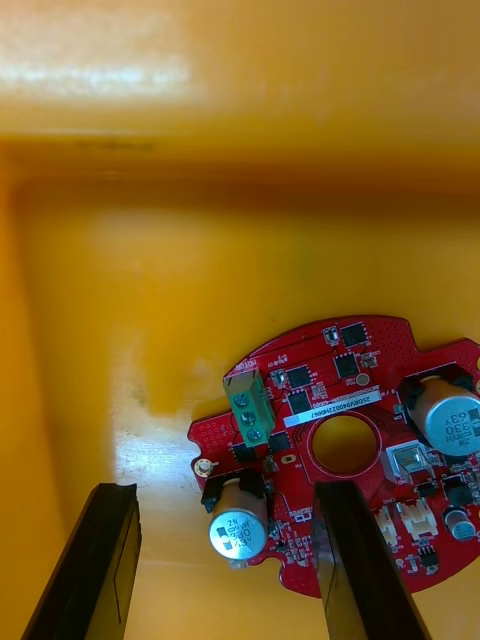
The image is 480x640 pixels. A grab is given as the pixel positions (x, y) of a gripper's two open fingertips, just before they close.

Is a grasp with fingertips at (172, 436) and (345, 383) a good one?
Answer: Yes

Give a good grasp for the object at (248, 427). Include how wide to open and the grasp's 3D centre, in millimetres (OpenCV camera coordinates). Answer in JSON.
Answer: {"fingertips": [[201, 419], [307, 381]], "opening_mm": 32, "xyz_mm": [6, 25, 110]}

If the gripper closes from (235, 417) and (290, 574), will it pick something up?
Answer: No

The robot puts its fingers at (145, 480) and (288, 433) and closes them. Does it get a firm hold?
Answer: No

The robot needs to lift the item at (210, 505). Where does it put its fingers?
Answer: [[163, 494], [306, 516]]

